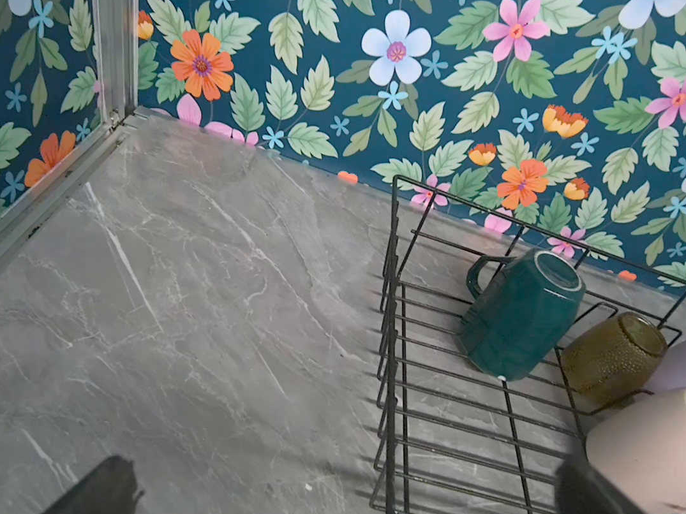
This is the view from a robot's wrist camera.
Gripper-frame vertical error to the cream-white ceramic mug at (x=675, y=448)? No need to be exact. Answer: Down by 20 cm.
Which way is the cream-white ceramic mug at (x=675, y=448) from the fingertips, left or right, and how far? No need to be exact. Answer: Right by 26 cm.
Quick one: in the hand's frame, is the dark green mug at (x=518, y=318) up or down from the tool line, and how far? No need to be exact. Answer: Down by 15 cm.
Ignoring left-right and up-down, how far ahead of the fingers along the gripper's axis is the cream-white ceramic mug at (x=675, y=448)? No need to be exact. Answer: 17 cm.
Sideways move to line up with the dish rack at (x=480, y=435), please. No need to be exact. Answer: Right by 13 cm.
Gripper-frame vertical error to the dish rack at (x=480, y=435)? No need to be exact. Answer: Down by 26 cm.
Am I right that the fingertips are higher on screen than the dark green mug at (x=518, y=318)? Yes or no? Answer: No.
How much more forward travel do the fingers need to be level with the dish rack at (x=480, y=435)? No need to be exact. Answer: 23 cm.
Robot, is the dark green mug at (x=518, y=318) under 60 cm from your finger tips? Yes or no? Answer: Yes.
